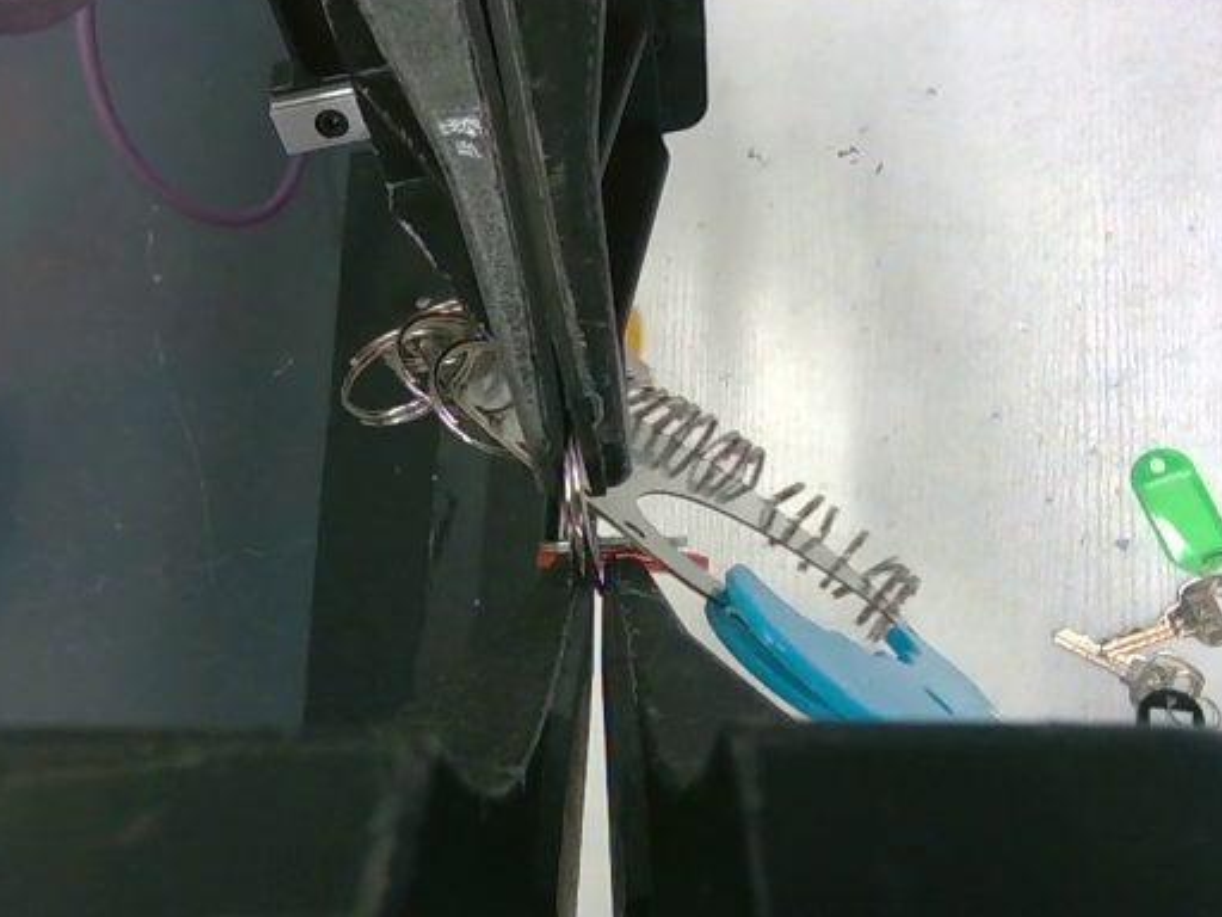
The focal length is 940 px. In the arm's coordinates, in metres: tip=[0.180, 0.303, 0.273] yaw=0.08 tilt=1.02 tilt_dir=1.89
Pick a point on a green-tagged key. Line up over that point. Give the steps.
Green-tagged key: at (1180, 509)
Spot straight below the gripper: (828, 567)
Gap right in the image ~ 0.133 m
Gap up in the image ~ 0.022 m
Image right, in the arm's axes = (cos(yaw), sin(yaw)) = (cos(0.08), sin(0.08)) = (0.997, 0.080)
Image up, in the arm's axes = (-sin(yaw), cos(yaw)) = (-0.080, 0.997)
Move = gap right * image right + gap up * image up = 0.133 * (0.997, 0.080) + 0.022 * (-0.080, 0.997) = (0.131, 0.033) m
New position = tip + move = (0.180, 0.303) + (0.131, 0.033) = (0.311, 0.336) m
Length of the move = sqrt(0.131**2 + 0.033**2) = 0.135 m
Lined up to begin with (within 0.02 m)? 0.135 >= 0.02, so no
